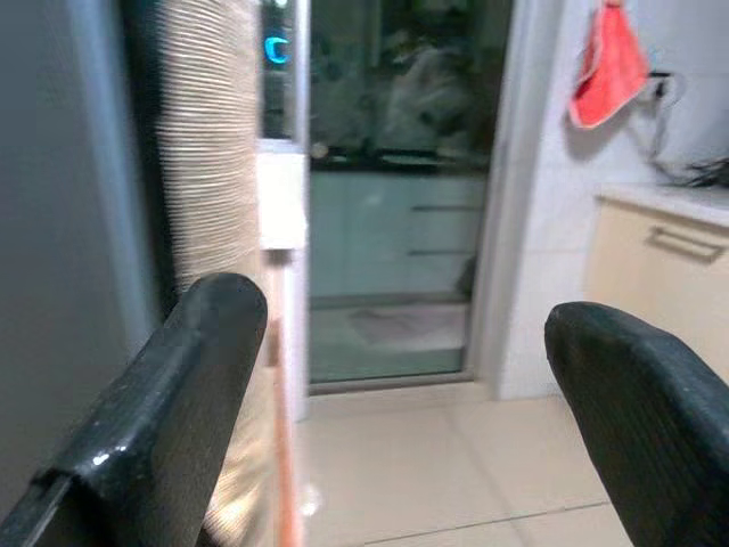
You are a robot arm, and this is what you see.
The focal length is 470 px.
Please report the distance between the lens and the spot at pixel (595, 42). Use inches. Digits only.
43

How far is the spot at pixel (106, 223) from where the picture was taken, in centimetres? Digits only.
18

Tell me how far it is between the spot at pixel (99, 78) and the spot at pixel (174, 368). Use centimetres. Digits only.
15

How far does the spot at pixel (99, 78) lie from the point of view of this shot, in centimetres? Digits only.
17

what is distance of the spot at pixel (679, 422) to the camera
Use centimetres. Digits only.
6

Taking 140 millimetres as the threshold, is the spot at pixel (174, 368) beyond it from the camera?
no

